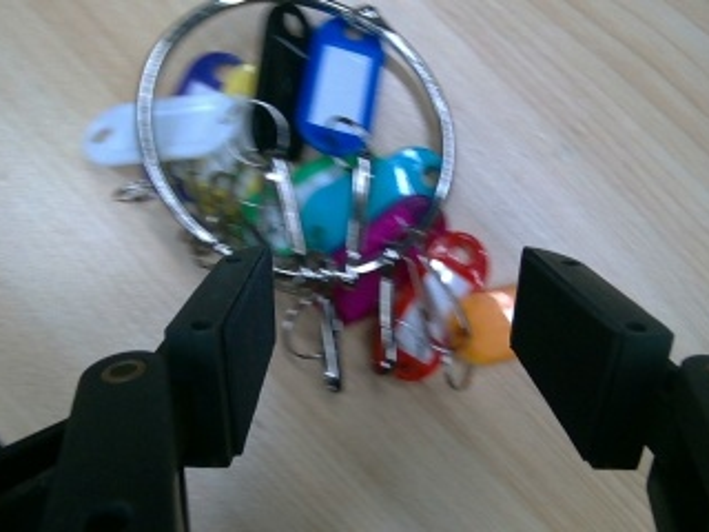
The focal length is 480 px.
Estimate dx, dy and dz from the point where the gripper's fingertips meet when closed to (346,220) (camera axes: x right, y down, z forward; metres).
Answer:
(-0.011, -0.019, 0.023)

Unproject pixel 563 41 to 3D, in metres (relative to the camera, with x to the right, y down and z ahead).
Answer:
(0.069, -0.074, 0.158)

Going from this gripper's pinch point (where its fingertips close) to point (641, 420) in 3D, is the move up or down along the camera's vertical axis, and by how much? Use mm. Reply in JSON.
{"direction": "down", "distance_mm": 17}

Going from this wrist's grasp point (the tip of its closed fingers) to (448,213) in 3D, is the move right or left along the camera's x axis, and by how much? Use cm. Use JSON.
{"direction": "right", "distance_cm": 2.0}

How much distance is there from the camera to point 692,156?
0.526 feet

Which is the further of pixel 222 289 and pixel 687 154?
pixel 687 154

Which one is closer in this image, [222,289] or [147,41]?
[222,289]

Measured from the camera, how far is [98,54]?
0.471 ft

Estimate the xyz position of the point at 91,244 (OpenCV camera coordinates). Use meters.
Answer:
(-0.077, -0.006, 0.140)

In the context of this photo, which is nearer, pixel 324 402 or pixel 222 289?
pixel 222 289

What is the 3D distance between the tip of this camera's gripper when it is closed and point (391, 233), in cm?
2.9

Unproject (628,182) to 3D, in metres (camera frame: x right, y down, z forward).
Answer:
(0.090, -0.027, 0.157)

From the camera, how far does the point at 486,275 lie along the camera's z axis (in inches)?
5.84

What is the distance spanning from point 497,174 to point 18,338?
15.1 cm

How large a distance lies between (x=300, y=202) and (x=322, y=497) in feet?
0.286

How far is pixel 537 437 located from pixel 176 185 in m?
0.131

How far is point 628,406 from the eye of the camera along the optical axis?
0.236ft

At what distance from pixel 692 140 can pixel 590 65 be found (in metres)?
0.043

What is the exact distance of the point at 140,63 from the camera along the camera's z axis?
0.144 meters

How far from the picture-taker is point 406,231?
0.453ft

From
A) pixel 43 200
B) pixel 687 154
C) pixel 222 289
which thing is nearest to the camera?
pixel 222 289

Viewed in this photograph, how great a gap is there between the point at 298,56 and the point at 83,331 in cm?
10.1

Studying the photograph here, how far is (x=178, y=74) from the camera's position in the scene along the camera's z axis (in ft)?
0.477

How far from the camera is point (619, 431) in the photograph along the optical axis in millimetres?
73

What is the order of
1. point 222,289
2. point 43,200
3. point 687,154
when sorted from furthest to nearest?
1. point 687,154
2. point 43,200
3. point 222,289

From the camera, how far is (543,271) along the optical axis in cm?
9.0

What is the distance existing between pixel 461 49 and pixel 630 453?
0.127 meters
